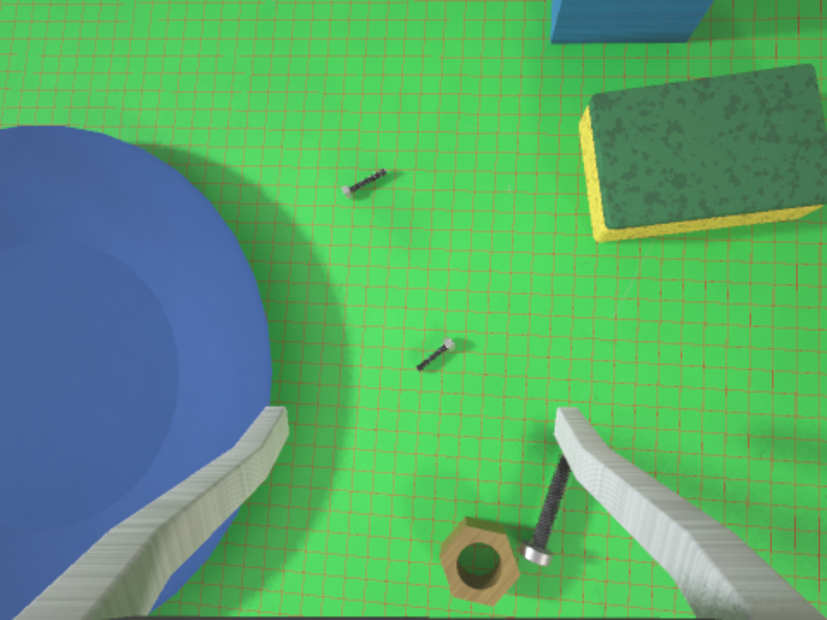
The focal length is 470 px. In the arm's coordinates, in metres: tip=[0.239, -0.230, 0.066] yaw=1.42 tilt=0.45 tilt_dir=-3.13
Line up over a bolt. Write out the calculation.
Bolt: pixel (436, 353)
Spot straight below the gripper: (430, 413)
Error right in the picture: about 0.004 m
Error up in the picture: about 0.029 m
Picture right, in the arm's axes = (cos(yaw), sin(yaw)) = (cos(1.42), sin(1.42)) = (0.150, 0.989)
Picture up, in the arm's axes = (-sin(yaw), cos(yaw)) = (-0.989, 0.150)
Move = error right * picture right + error up * picture up = 0.004 * (0.150, 0.989) + 0.029 * (-0.989, 0.150) = (-0.028, 0.008) m
New position = tip + move = (0.239, -0.230) + (-0.028, 0.008) = (0.211, -0.222) m
Distance to move = sqrt((-0.028)^2 + 0.008^2) = 0.029 m
Lined up before moving (within 0.02 m)? 0.029 >= 0.02, so no
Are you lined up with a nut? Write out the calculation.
Nut: pixel (472, 582)
Spot straight below the gripper: (430, 413)
Error right in the picture: about 0.020 m
Error up in the picture: about -0.078 m
Picture right, in the arm's axes = (cos(yaw), sin(yaw)) = (cos(1.42), sin(1.42)) = (0.150, 0.989)
Picture up, in the arm's axes = (-sin(yaw), cos(yaw)) = (-0.989, 0.150)
Move = error right * picture right + error up * picture up = 0.020 * (0.150, 0.989) + (-0.078) * (-0.989, 0.150) = (0.080, 0.008) m
New position = tip + move = (0.239, -0.230) + (0.080, 0.008) = (0.319, -0.222) m
Distance to move = sqrt(0.080^2 + 0.008^2) = 0.080 m
Lined up (within 0.02 m)? 0.080 >= 0.02, so no
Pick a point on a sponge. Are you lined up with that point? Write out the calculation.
Sponge: pixel (707, 154)
Spot straight below the gripper: (430, 413)
Error right in the picture: about 0.126 m
Error up in the picture: about 0.116 m
Picture right, in the arm's axes = (cos(yaw), sin(yaw)) = (cos(1.42), sin(1.42)) = (0.150, 0.989)
Picture up, in the arm's axes = (-sin(yaw), cos(yaw)) = (-0.989, 0.150)
Move = error right * picture right + error up * picture up = 0.126 * (0.150, 0.989) + 0.116 * (-0.989, 0.150) = (-0.096, 0.142) m
New position = tip + move = (0.239, -0.230) + (-0.096, 0.142) = (0.143, -0.088) m
Distance to move = sqrt((-0.096)^2 + 0.142^2) = 0.171 m
Lined up (within 0.02 m)? 0.171 >= 0.02, so no
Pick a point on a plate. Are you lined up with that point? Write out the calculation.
Plate: pixel (42, 369)
Spot straight below the gripper: (430, 413)
Error right in the picture: about -0.208 m
Error up in the picture: about 0.023 m
Picture right, in the arm's axes = (cos(yaw), sin(yaw)) = (cos(1.42), sin(1.42)) = (0.150, 0.989)
Picture up, in the arm's axes = (-sin(yaw), cos(yaw)) = (-0.989, 0.150)
Move = error right * picture right + error up * picture up = -0.208 * (0.150, 0.989) + 0.023 * (-0.989, 0.150) = (-0.054, -0.202) m
New position = tip + move = (0.239, -0.230) + (-0.054, -0.202) = (0.185, -0.432) m
Distance to move = sqrt((-0.054)^2 + (-0.202)^2) = 0.209 m
Lined up (within 0.02 m)? 0.209 >= 0.02, so no
